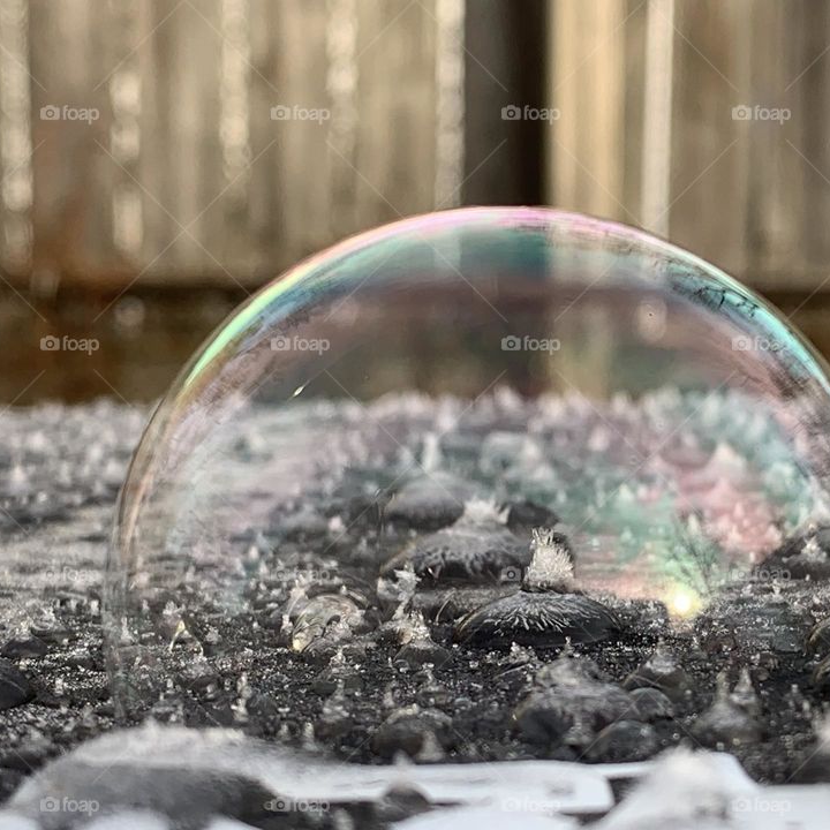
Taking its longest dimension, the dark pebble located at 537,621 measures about 1.4 cm.
